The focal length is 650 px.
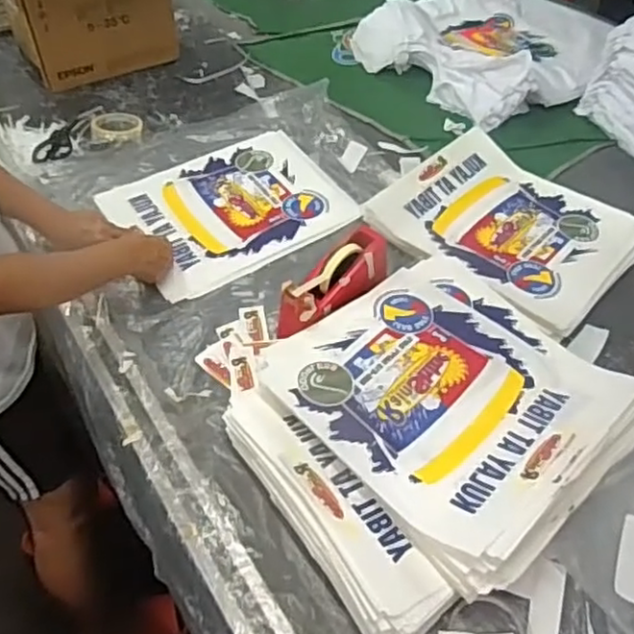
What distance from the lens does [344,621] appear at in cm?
74.0

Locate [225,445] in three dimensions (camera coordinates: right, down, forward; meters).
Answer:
(-0.112, 0.156, 0.882)

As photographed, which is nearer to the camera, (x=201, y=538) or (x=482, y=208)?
(x=201, y=538)

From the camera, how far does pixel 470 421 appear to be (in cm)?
83.1

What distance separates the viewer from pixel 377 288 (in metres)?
0.979

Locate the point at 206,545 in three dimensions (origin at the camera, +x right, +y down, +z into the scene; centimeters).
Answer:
(-11.7, 24.4, 77.9)

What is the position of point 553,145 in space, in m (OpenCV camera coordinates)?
(0.522, -0.380, 1.349)

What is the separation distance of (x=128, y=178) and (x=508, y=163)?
2.410ft

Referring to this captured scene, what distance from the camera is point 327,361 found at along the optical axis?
89.3 cm

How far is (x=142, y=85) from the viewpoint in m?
1.503

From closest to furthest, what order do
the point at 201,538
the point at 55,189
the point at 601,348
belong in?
the point at 201,538, the point at 601,348, the point at 55,189

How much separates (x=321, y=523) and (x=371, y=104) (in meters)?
1.071

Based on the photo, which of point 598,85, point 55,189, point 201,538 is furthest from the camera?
point 598,85

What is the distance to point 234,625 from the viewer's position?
2.368ft

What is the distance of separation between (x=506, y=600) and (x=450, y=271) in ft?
1.507

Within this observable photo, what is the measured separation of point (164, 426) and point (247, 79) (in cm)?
94.5

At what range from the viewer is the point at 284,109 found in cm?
138.6

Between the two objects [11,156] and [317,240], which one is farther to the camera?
[11,156]

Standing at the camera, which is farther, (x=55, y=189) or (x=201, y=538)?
(x=55, y=189)

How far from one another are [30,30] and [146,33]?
0.799 feet

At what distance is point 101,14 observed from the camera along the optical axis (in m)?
1.393

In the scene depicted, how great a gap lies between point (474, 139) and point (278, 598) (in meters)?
0.892

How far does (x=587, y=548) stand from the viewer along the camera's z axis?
2.515ft
